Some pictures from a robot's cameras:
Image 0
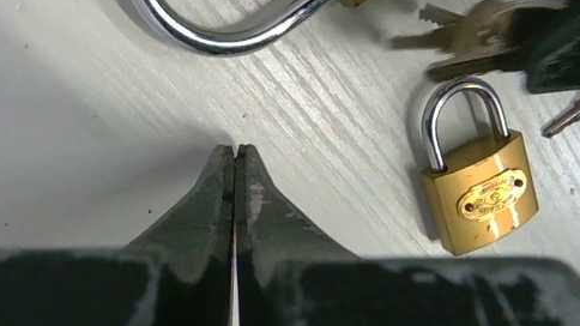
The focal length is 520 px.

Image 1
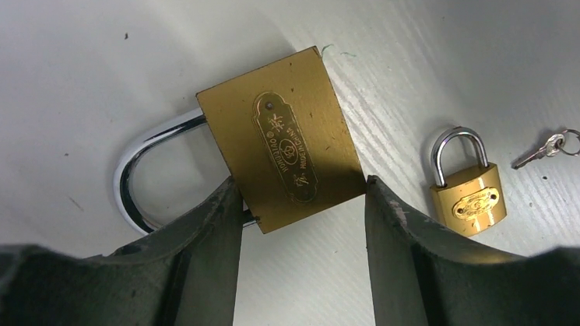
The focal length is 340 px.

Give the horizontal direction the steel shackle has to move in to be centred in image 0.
left

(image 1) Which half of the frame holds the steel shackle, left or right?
right

